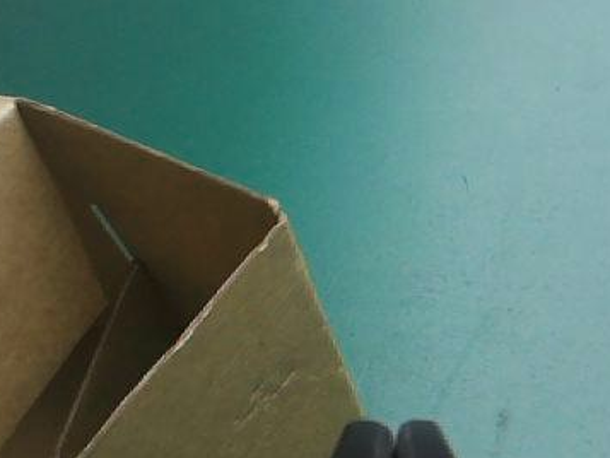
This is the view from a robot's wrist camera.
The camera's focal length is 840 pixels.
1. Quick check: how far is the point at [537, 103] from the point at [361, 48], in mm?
I'd say 121 mm.
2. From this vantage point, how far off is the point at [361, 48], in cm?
That's 54.8 cm.
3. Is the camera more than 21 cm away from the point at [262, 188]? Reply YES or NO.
YES.
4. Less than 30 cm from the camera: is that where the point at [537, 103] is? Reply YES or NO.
NO.
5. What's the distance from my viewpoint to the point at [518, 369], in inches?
15.8 in.
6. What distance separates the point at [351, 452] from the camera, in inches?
Close to 4.1 in.
